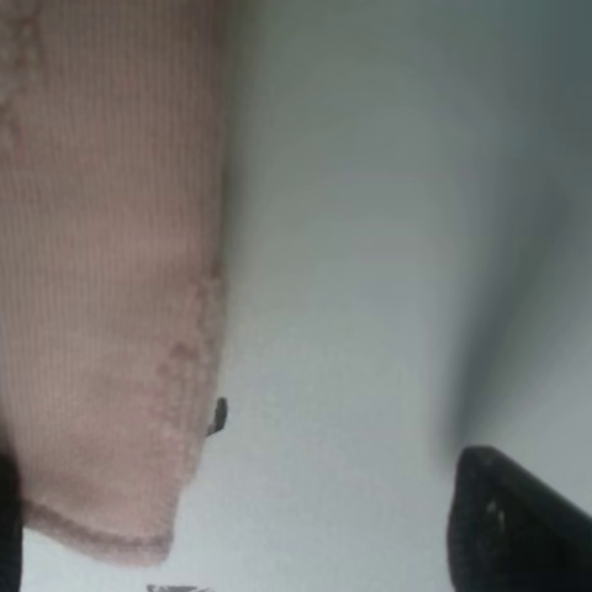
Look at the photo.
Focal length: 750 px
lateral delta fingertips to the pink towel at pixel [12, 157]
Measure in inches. 1.1 inches left, roughly.
